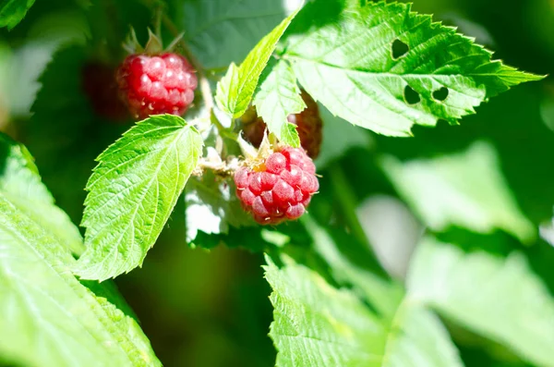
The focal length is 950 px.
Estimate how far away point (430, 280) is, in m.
0.312
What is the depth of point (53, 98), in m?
0.269
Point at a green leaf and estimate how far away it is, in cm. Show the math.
Position in the image: (136, 194)
Edges: (90, 277), (176, 116)
Size in pixels = √((176 - 90)² + (277 - 116)²) = 183 px
True size ≈ 3.9 cm
Distance = focal length × true size / size in pixels = 950 × 3.9 / 183 = 20.2 cm
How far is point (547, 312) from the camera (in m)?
0.306
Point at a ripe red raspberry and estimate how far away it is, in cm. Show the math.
Position in the image: (278, 186)
Edges: (243, 206), (314, 165)
Size in pixels = √((314 - 243)² + (206 - 165)²) = 82 px
True size ≈ 1.8 cm
Distance = focal length × true size / size in pixels = 950 × 1.8 / 82 = 20.9 cm
